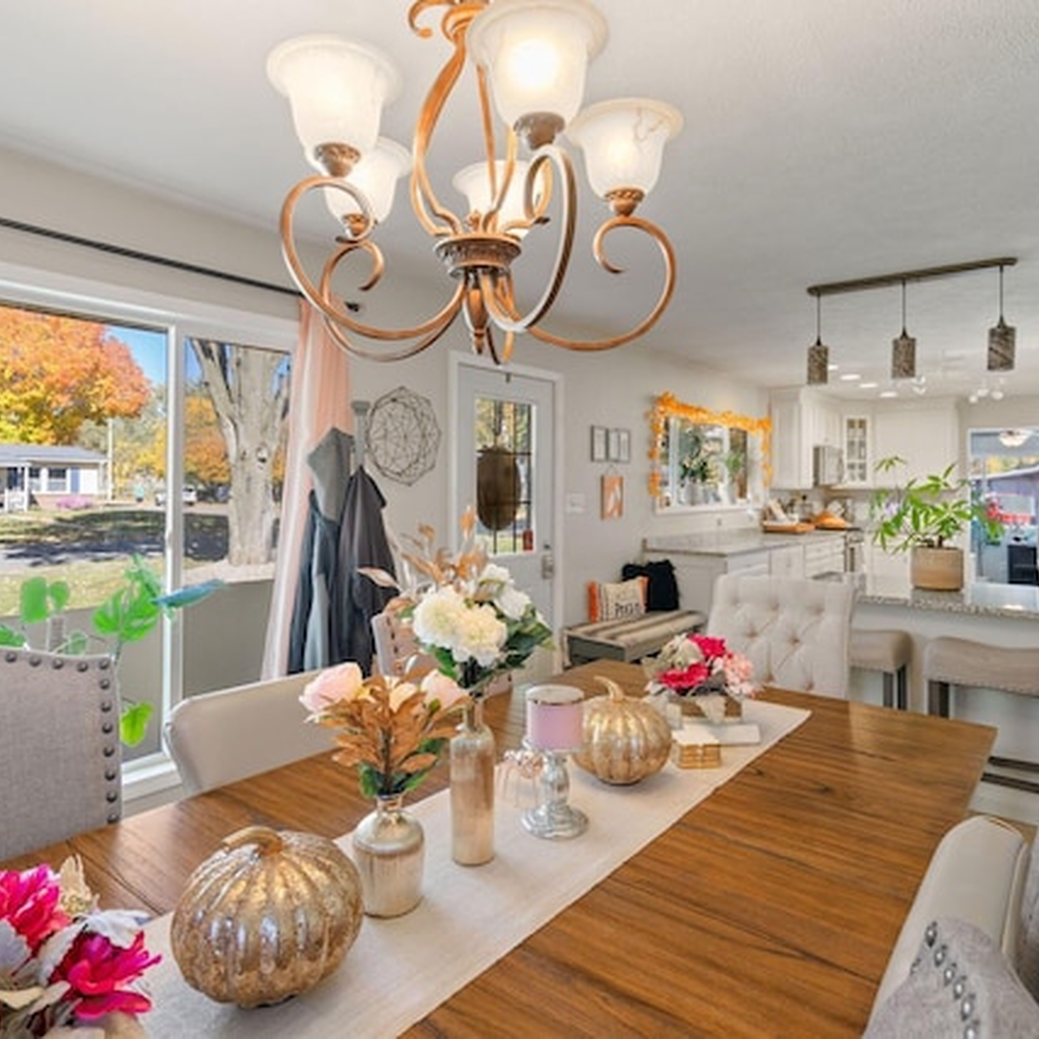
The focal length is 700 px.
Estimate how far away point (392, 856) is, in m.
0.965
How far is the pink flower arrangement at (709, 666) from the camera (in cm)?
169.3
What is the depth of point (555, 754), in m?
1.205
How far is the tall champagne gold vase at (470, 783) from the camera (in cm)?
108.7
